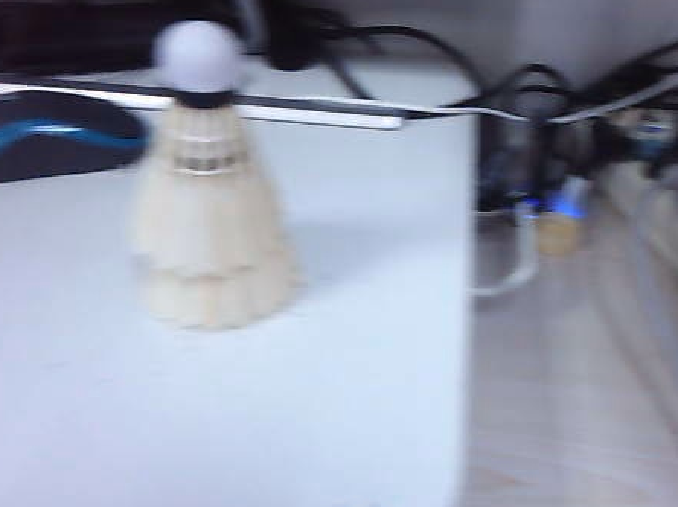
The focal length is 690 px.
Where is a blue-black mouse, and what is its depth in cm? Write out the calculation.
Location: (23, 136)
Opposite edges: (46, 92), (56, 174)
Size in pixels = √((56 − 46)² + (174 − 92)²) = 83 px
Real size ≈ 4.4 cm
Depth = focal length × real size / size in pixels = 690 × 4.4 / 83 = 36.6 cm
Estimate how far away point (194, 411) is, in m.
0.237
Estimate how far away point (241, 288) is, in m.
0.270
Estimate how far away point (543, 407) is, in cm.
32.7
